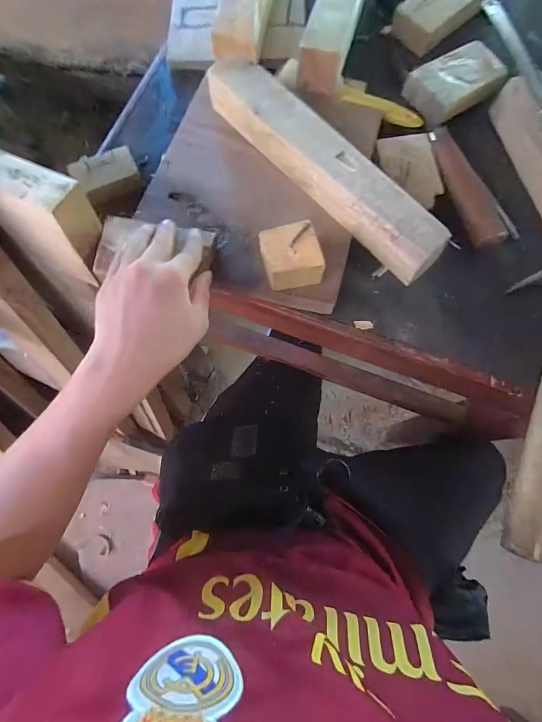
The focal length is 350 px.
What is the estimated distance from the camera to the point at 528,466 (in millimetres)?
321

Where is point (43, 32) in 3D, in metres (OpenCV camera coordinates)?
(-0.545, -0.788, 0.848)

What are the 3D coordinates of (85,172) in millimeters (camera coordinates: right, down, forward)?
(-209, -212, 400)

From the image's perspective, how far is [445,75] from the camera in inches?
15.47

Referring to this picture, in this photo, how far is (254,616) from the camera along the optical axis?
0.267m

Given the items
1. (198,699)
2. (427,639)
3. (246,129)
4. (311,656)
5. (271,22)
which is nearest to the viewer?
(198,699)

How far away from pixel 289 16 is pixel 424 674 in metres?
0.707

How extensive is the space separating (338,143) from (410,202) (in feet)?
0.308

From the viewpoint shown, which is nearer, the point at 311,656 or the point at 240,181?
the point at 311,656

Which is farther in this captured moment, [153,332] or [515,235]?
[515,235]

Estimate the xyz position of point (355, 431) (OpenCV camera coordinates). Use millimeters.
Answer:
(246, 206, 1031)

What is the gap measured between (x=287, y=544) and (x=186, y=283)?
0.268 m

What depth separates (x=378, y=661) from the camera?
0.864 feet

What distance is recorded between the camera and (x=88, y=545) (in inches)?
36.18

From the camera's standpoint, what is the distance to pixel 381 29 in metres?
0.472

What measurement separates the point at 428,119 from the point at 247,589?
511mm

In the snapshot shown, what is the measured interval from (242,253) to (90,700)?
13.74 inches

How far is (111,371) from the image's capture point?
262 millimetres

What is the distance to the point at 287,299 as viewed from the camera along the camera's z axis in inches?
14.58

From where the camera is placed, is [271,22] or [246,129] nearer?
[246,129]

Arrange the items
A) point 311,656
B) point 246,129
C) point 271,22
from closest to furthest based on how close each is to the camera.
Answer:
point 311,656 → point 246,129 → point 271,22

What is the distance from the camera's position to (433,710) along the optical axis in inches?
9.16

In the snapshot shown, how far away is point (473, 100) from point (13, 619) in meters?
0.624
